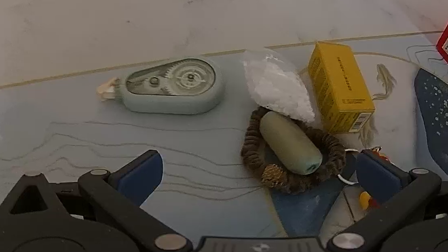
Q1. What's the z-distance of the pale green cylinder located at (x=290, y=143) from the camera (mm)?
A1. 193 millimetres

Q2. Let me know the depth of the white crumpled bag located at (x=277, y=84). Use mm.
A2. 216 millimetres

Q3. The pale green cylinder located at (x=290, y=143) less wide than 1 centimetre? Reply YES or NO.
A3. NO

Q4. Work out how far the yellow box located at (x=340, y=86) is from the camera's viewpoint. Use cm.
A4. 22.0 centimetres

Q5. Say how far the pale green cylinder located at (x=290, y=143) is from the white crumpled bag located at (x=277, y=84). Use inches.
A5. 1.8 inches

